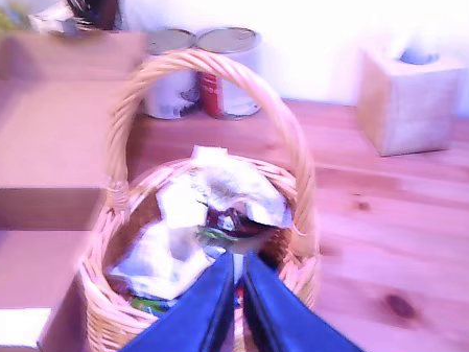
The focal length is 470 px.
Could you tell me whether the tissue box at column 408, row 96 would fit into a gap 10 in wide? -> Yes.
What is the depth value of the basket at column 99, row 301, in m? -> Around 0.329 m.
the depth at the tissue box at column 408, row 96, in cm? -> 61.5 cm.
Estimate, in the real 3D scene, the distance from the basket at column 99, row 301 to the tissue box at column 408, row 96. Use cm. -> Around 46.9 cm, point to point.
